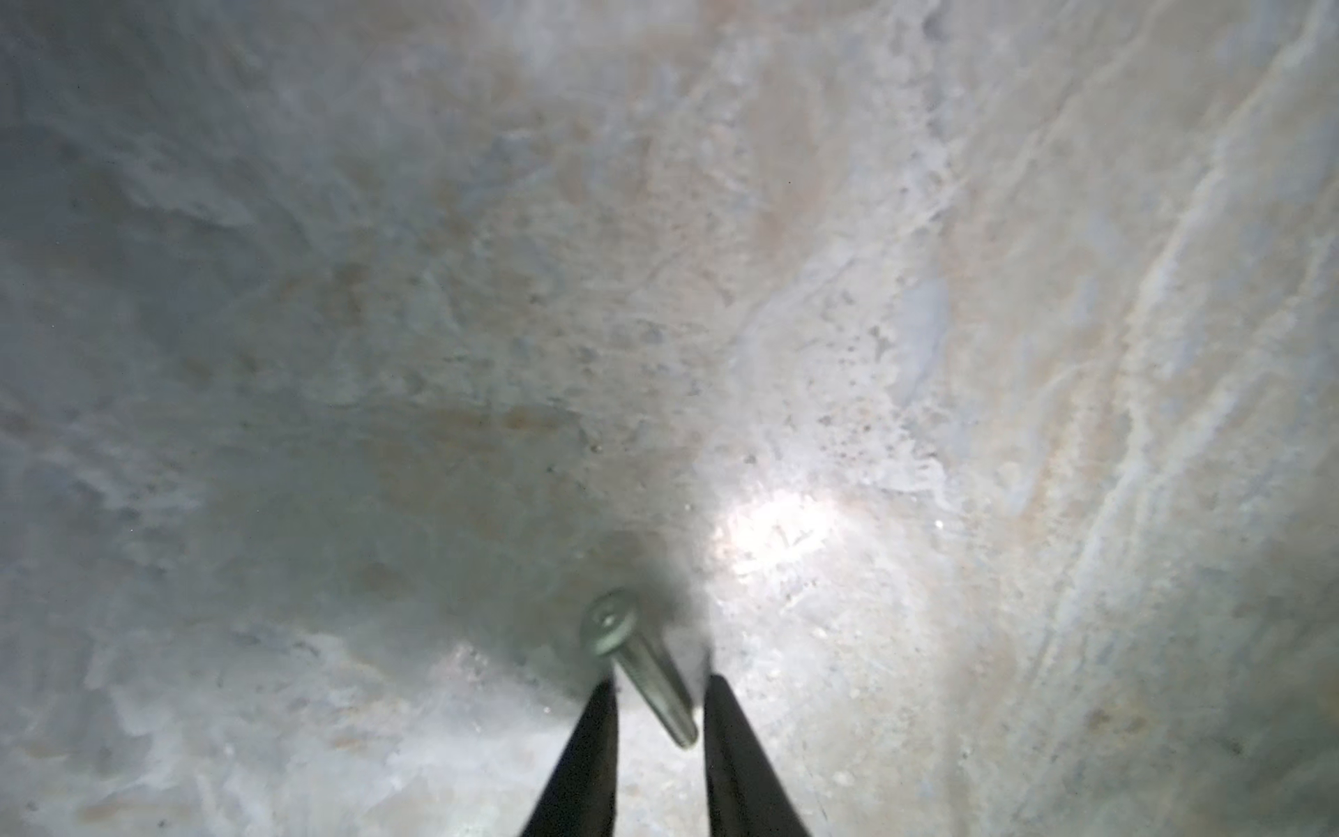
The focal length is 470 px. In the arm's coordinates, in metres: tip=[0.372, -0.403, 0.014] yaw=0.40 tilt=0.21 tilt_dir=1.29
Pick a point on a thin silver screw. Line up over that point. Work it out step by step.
Thin silver screw: pixel (641, 669)
Spot straight below the gripper: (664, 688)
Offset right in the image ≈ -0.004 m
Offset up in the image ≈ 0.006 m
Image right, in the arm's axes = (cos(yaw), sin(yaw)) = (cos(0.40), sin(0.40)) = (0.921, 0.389)
Image up, in the arm's axes = (-sin(yaw), cos(yaw)) = (-0.389, 0.921)
Move = offset right · image right + offset up · image up = -0.004 · (0.921, 0.389) + 0.006 · (-0.389, 0.921) = (-0.006, 0.004) m
New position = tip + move = (0.372, -0.403) + (-0.006, 0.004) = (0.366, -0.399) m
Distance to move = √((-0.006)² + 0.004²) = 0.007 m
Already lined up (within 0.02 m)? 0.007 < 0.02, so yes
